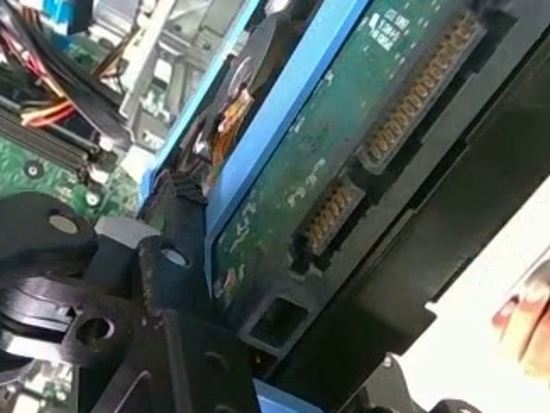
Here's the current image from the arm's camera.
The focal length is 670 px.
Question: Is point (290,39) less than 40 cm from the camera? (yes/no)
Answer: yes

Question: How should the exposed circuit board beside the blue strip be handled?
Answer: Hold it by its edges and avoid touching the metal contacts.

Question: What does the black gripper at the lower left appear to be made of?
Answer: Mostly black plastic or coated metal

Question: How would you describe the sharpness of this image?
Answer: Somewhat soft and grainy

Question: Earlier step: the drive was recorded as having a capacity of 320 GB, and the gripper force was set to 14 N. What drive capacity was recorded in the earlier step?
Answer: 320 GB

